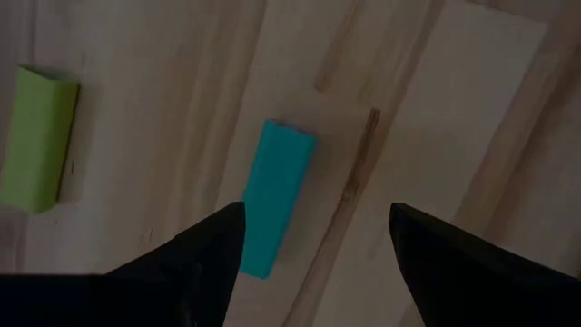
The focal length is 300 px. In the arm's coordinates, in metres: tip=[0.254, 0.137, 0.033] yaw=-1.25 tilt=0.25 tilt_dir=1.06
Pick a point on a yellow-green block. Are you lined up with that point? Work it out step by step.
Yellow-green block: at (36, 138)
Spot straight below the gripper: (325, 193)
Error right in the picture ≈ -0.145 m
Error up in the picture ≈ 0.028 m
Picture right, in the arm's axes = (cos(yaw), sin(yaw)) = (cos(-1.25), sin(-1.25)) = (0.315, -0.949)
Picture up, in the arm's axes = (-sin(yaw), cos(yaw)) = (0.949, 0.315)
Move = error right × picture right + error up × picture up = -0.145 × (0.315, -0.949) + 0.028 × (0.949, 0.315) = (-0.019, 0.146) m
Target = tip + move = (0.254, 0.137) + (-0.019, 0.146) = (0.235, 0.283) m
Distance to move = √((-0.019)² + 0.146²) = 0.147 m
Lined up (within 0.02 m)? 0.147 ≥ 0.02, so no
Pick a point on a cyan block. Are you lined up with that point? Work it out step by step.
Cyan block: at (276, 193)
Spot straight below the gripper: (325, 193)
Error right in the picture ≈ -0.022 m
Error up in the picture ≈ 0.003 m
Picture right, in the arm's axes = (cos(yaw), sin(yaw)) = (cos(-1.25), sin(-1.25)) = (0.315, -0.949)
Picture up, in the arm's axes = (-sin(yaw), cos(yaw)) = (0.949, 0.315)
Move = error right × picture right + error up × picture up = -0.022 × (0.315, -0.949) + 0.003 × (0.949, 0.315) = (-0.004, 0.022) m
Target = tip + move = (0.254, 0.137) + (-0.004, 0.022) = (0.250, 0.159) m
Distance to move = √((-0.004)² + 0.022²) = 0.022 m
Lined up (within 0.02 m)? 0.022 ≥ 0.02, so no
